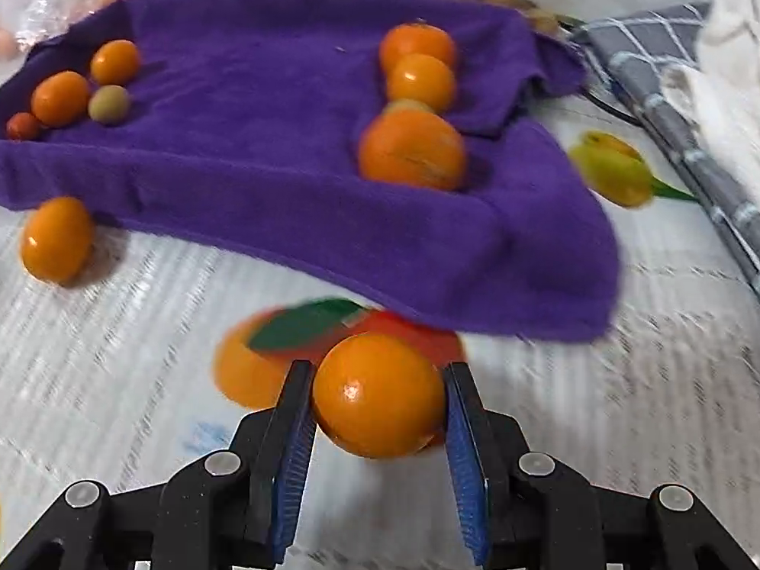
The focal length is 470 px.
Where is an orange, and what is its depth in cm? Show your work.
Position in the image: (376, 395)
Opposite edges: (312, 395), (444, 395)
Size in pixels = 444 − 312 = 132 px
Actual size ≈ 3.0 cm
Depth = focal length × actual size / size in pixels = 470 × 3.0 / 132 = 10.7 cm
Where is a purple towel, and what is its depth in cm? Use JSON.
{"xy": [257, 88], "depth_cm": 25.7}
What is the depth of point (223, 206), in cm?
16.7
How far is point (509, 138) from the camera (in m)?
0.191
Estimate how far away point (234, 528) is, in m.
0.066
